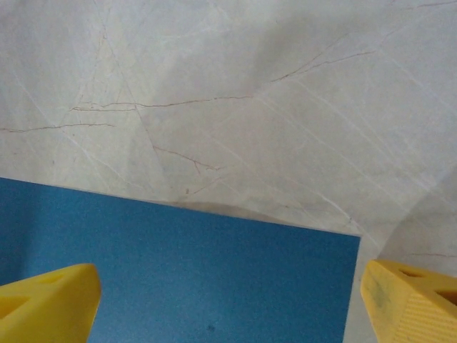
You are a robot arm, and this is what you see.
gripper approach distance the sheet at pixel (x=200, y=279)	0.5 in
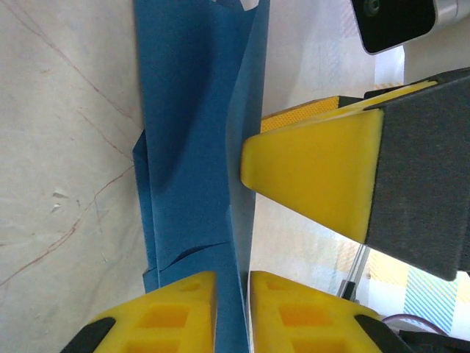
gripper approach distance the paper at pixel (x=191, y=132)	1.4 in
